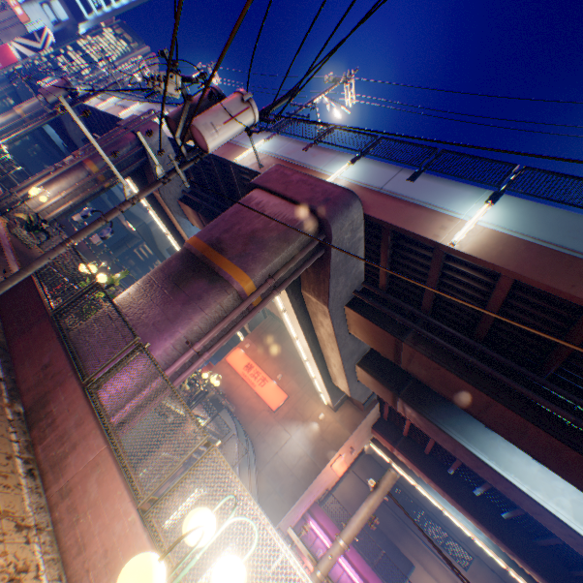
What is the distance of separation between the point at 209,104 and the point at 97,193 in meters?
13.0

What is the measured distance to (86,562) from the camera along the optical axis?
380 centimetres

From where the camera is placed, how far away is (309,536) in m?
21.9

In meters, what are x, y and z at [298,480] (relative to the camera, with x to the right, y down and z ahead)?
(0.46, 12.42, 20.42)

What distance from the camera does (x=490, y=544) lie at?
23036 millimetres

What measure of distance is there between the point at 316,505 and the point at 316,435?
18.9 feet

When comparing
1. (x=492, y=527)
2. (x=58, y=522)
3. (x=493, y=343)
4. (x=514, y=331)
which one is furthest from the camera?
(x=492, y=527)

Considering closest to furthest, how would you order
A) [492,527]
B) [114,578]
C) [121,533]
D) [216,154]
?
[114,578] → [121,533] → [216,154] → [492,527]

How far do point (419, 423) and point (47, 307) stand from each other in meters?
15.7

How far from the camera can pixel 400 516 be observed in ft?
124

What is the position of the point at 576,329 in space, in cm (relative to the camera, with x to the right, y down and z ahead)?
(657, 87, 725)

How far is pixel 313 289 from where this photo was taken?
11.4 metres

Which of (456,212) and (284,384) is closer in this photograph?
(456,212)

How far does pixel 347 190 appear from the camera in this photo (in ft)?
31.4

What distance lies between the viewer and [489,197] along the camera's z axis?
903 centimetres

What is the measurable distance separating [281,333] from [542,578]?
22.1m

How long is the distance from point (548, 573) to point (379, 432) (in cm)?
1127

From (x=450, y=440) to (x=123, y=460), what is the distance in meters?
13.8

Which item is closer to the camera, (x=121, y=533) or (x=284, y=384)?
(x=121, y=533)

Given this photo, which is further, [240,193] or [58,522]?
[240,193]

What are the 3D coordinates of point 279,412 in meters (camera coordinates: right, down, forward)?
(-0.93, 9.09, 23.46)

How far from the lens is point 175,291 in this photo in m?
8.82

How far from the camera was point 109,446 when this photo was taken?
4707 millimetres
